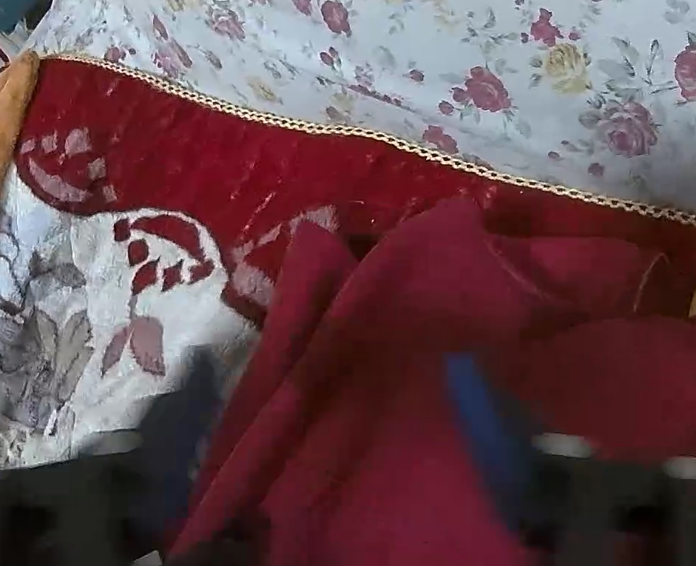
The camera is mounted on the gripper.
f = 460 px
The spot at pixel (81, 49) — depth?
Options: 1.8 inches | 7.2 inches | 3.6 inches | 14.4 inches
14.4 inches
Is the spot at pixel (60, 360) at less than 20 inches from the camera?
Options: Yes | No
Yes
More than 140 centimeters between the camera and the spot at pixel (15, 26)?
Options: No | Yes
No
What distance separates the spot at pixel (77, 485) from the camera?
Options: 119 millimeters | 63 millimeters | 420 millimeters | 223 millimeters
63 millimeters
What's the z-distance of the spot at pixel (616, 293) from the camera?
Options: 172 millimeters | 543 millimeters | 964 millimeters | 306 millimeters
172 millimeters
